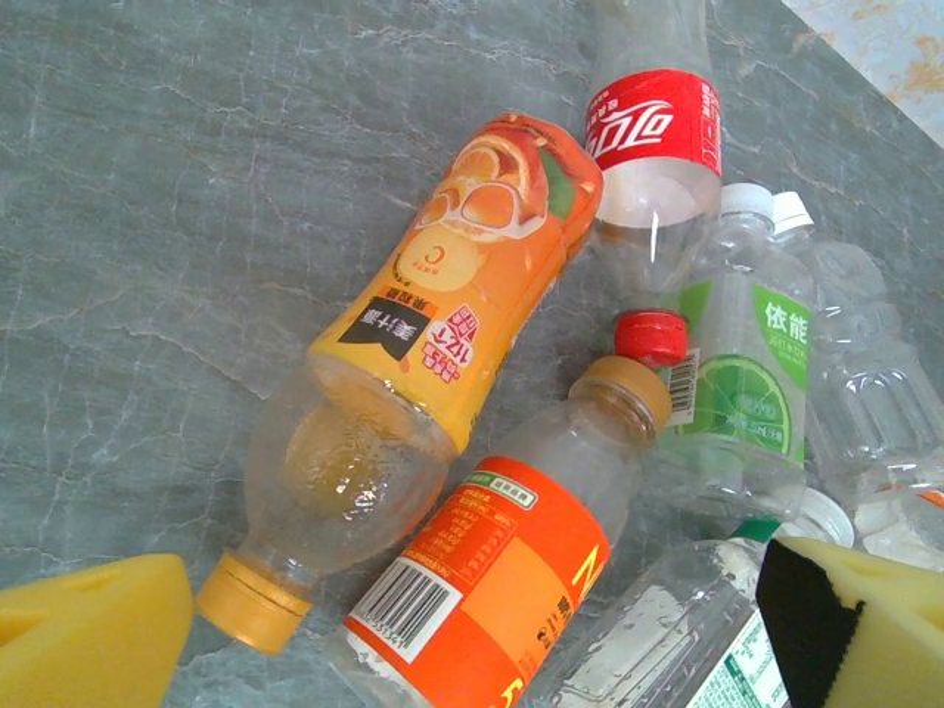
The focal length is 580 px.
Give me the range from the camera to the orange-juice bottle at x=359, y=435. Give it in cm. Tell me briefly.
The camera is separated from the orange-juice bottle at x=359, y=435 by 17 centimeters.
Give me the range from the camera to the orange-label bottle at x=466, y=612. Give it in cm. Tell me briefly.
The camera is separated from the orange-label bottle at x=466, y=612 by 17 centimeters.
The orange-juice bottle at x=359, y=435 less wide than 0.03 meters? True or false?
False.
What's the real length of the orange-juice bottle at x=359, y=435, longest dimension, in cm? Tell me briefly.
The physical length of the orange-juice bottle at x=359, y=435 comes to roughly 20 centimeters.
